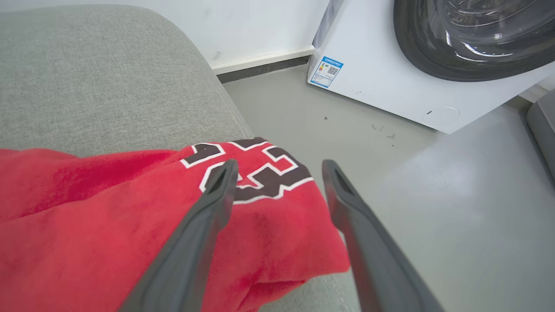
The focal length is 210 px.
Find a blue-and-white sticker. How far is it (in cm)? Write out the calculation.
Position in the image: (327, 71)
Edges: (318, 86), (333, 60)
Size in the image = √((333 − 318)² + (86 − 60)²) = 30 px
Physical size ≈ 12.3 cm
Distance from the camera = focal length × physical size / size in the image = 210 × 12.3 / 30 = 86.1 cm
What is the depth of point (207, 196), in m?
0.083
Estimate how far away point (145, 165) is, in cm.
14.7
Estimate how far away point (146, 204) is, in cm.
11.4
